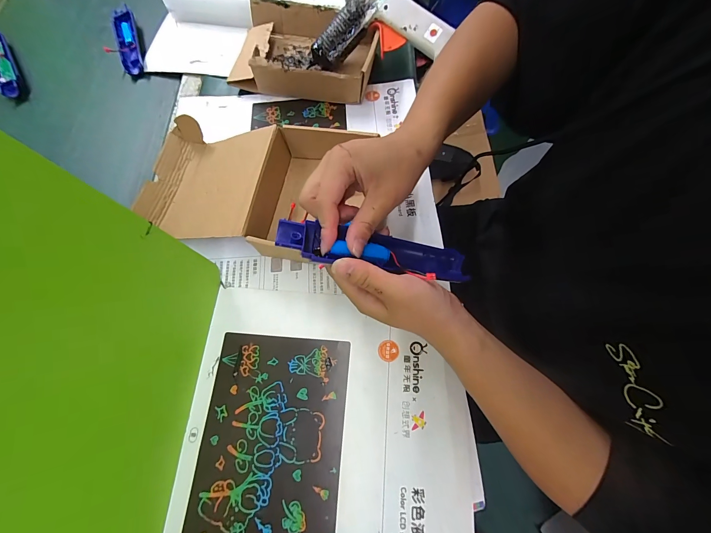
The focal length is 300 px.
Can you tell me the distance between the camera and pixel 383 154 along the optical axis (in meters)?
0.24

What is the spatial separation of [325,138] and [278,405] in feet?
1.06

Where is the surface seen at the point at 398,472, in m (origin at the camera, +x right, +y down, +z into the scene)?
(0.041, 0.201, 0.297)

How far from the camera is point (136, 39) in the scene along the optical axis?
20.58 inches

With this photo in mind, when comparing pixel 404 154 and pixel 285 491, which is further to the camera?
pixel 285 491

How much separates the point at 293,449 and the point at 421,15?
1.830 feet

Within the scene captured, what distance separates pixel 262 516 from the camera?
0.953 feet

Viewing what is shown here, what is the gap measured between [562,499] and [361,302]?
22.5cm

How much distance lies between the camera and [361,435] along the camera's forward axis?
12.12 inches

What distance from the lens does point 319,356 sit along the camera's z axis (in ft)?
1.12

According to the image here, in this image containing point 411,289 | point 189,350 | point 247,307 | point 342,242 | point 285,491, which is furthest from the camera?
point 189,350

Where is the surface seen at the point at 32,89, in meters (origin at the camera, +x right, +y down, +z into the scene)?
(-0.532, -0.292, 0.501)

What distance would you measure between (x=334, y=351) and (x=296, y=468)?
0.12 metres

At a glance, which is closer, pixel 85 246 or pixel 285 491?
pixel 285 491

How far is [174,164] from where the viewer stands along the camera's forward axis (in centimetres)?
42.3

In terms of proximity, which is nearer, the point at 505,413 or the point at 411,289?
the point at 411,289

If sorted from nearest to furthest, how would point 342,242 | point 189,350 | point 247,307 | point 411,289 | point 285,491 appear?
point 411,289 → point 342,242 → point 285,491 → point 247,307 → point 189,350

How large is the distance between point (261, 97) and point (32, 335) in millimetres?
422

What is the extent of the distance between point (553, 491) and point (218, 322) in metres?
0.36

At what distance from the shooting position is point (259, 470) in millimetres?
303

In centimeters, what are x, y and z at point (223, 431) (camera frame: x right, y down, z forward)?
(-13.8, 17.1, 31.7)

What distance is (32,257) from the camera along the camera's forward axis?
0.34 meters

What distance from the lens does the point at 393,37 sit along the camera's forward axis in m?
0.43
